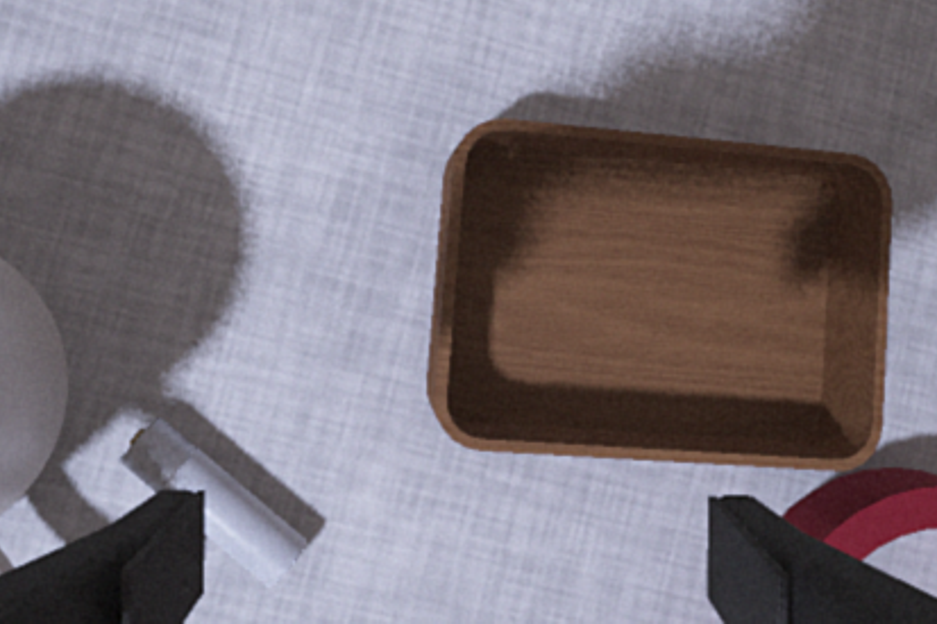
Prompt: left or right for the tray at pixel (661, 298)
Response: Looks like right.

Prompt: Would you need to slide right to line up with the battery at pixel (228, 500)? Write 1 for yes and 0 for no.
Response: 0

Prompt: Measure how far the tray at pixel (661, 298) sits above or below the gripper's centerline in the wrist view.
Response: Target offset 0.027 m up.

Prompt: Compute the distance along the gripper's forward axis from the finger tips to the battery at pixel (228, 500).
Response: Close to 0.088 m.

